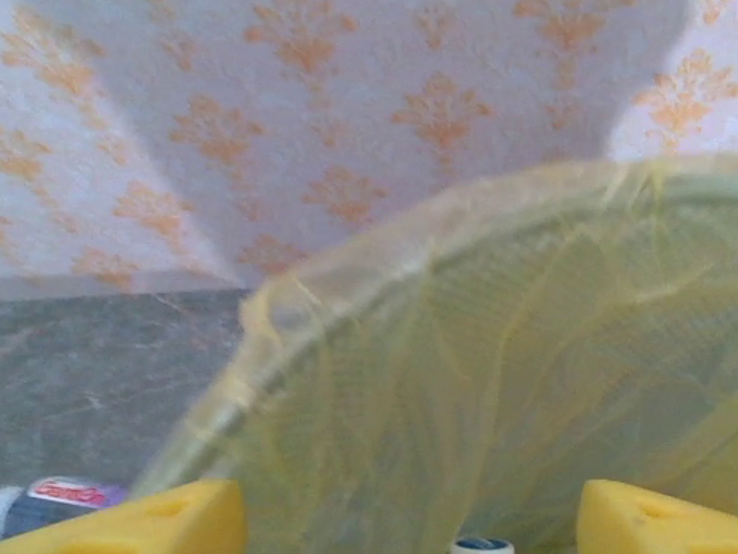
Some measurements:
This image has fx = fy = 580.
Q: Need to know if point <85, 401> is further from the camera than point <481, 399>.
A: Yes.
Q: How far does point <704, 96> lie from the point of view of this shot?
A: Approximately 32.5 centimeters.
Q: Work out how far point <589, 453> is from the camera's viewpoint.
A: Approximately 21.8 centimeters.
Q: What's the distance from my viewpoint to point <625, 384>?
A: Approximately 17.7 centimeters.
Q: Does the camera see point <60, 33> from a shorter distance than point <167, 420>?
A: Yes.
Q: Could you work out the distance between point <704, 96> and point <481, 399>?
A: Approximately 26.8 centimeters.
